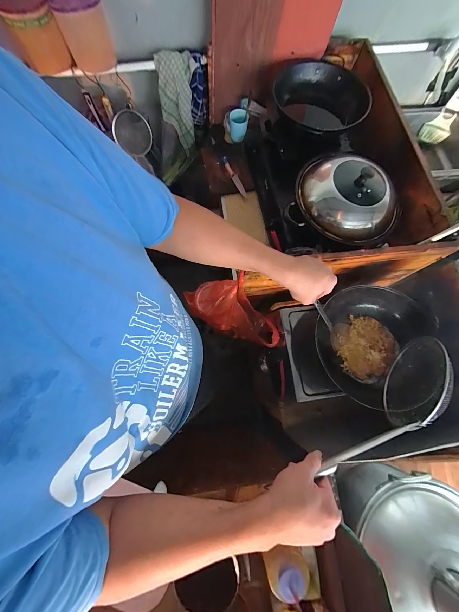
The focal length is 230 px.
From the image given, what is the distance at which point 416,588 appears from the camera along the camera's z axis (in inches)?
17.41

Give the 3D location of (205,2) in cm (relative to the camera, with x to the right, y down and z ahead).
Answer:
(-7.7, -98.8, 75.5)

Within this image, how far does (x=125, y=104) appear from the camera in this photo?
93.1 cm

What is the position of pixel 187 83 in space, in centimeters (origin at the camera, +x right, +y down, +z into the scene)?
(-15.8, -83.1, 86.4)

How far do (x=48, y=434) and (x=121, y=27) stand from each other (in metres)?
1.25

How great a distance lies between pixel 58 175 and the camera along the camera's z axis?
198mm

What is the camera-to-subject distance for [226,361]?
3.642 feet

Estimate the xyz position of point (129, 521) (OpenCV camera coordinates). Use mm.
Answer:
(-130, 282, 303)

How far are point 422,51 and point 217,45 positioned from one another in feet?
2.63

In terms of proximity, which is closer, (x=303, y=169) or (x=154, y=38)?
(x=303, y=169)

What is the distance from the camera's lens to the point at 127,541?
0.941ft

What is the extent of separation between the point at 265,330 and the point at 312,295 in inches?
13.82

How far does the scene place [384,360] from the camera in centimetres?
65.4

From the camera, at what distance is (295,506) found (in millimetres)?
288

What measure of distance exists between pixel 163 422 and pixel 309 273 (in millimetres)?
352

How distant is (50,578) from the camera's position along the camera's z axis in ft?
0.69

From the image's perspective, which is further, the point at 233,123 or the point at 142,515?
the point at 233,123

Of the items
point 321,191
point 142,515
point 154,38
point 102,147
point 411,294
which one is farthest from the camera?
point 154,38

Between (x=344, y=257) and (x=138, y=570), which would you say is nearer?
(x=138, y=570)

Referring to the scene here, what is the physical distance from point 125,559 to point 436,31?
218.2 cm

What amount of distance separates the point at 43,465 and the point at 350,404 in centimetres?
80.0

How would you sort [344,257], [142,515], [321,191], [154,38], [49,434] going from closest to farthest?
[49,434] < [142,515] < [344,257] < [321,191] < [154,38]

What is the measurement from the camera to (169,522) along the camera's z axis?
29.9cm
